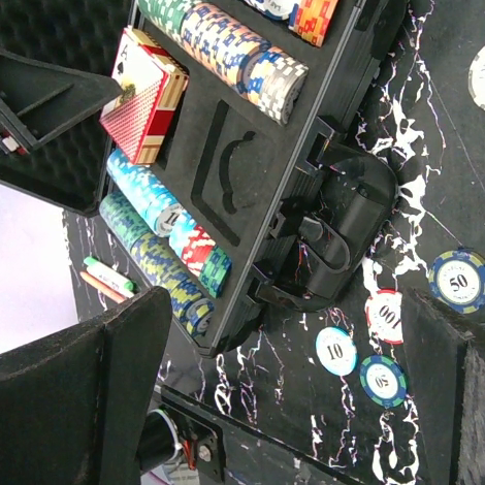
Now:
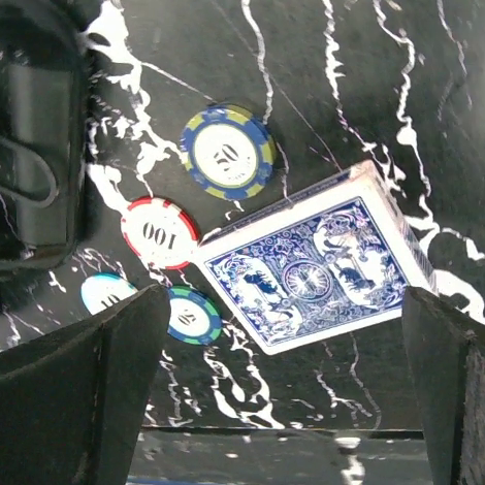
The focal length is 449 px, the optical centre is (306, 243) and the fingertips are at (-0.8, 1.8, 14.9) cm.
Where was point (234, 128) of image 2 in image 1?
[471, 267]
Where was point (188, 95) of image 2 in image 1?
[447, 238]
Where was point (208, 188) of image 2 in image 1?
[438, 298]
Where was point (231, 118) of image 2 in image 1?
[472, 260]
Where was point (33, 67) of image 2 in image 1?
[367, 199]
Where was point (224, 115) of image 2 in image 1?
[467, 257]
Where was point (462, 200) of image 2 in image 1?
out of view
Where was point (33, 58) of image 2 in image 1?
[369, 194]
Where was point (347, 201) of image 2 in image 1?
out of view
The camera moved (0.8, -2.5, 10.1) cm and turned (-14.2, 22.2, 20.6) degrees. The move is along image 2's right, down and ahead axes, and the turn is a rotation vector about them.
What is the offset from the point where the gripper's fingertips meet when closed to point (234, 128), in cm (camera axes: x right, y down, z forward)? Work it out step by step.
Match in image 1: (471, 267)
Lens distortion: small
Corrected for the turn = (471, 267) rotated by (14.2, -22.2, -20.6) degrees = (273, 130)
Shift in x = 273 − 234 = 39 px
Pixels from centre = 273 − 306 = -33 px
Depth = (focal length × move right − pixels from centre × move ahead) ÷ shift = (449 × 0.8 − (-33) × 10.1) ÷ 39 = (359.2 − (-333.3)) ÷ 39 = 692.5 ÷ 39 = 17.8 cm
Right of the camera = (x − centre x) × depth ÷ focal length = (234 − 306) × 17.8 ÷ 449 = -2.9 cm
Down from the camera = (y − centre y) × depth ÷ focal length = (128 − 243) × 17.8 ÷ 449 = -4.6 cm
Offset = (right, down, depth) − fingertips = (-2.9, -4.6, 17.8) − (-0.8, 1.8, 14.9) = (-2.1, -6.4, 2.9) cm
Between the fingers? no
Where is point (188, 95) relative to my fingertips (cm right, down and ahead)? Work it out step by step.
Match in image 1: (447, 238)
Lens distortion: small
Corrected for the turn = (447, 238) rotated by (14.2, -22.2, -20.6) degrees = (242, 109)
Shift in x = 242 − 188 = 54 px
Pixels from centre = 242 − 306 = -64 px
Depth = (focal length × move right − pixels from centre × move ahead) ÷ shift = (449 × 0.8 − (-64) × 10.1) ÷ 54 = (359.2 − (-646.4)) ÷ 54 = 1005.6 ÷ 54 = 18.6 cm
Right of the camera = (x − centre x) × depth ÷ focal length = (188 − 306) × 18.6 ÷ 449 = -4.9 cm
Down from the camera = (y − centre y) × depth ÷ focal length = (95 − 243) × 18.6 ÷ 449 = -6.1 cm
Offset = (right, down, depth) − fingertips = (-4.9, -6.1, 18.6) − (-0.8, 1.8, 14.9) = (-4.1, -7.9, 3.7) cm
Between the fingers? no
